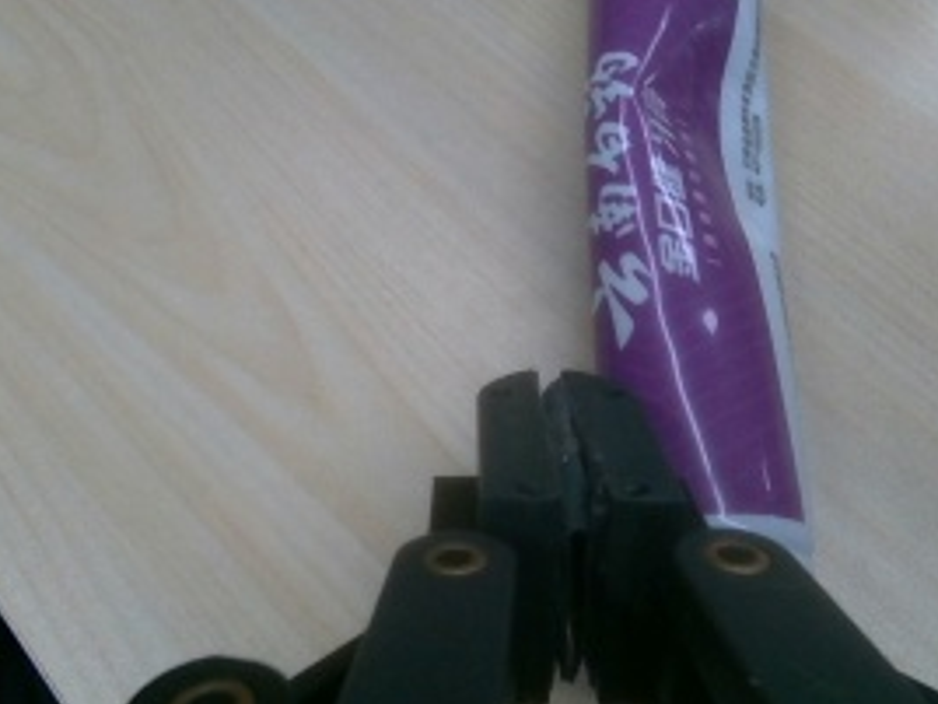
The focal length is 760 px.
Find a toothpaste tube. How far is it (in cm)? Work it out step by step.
Pixel: (684, 218)
Opposite edges: (596, 270), (774, 254)
Apparent span = √((774 − 596)² + (270 − 254)²) = 179 px
Real span ≈ 3.1 cm
Distance from the camera = focal length × real span / apparent span = 760 × 3.1 / 179 = 13.2 cm
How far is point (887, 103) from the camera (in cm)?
16.0
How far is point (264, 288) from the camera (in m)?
0.149
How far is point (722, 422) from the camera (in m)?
0.094
